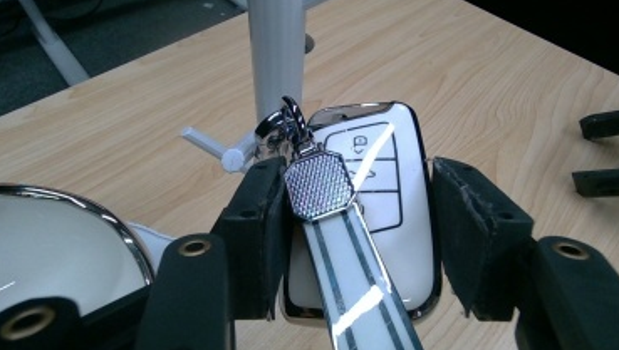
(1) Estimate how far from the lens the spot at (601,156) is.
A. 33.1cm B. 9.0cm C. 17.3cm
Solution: A
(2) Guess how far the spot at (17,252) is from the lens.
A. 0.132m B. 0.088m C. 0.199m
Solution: C
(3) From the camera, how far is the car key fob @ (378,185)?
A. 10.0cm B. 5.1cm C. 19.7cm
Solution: A
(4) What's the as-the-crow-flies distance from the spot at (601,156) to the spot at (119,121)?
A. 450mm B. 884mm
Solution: A
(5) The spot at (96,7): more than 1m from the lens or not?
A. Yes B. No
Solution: A
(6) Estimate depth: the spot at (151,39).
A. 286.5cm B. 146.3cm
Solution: B
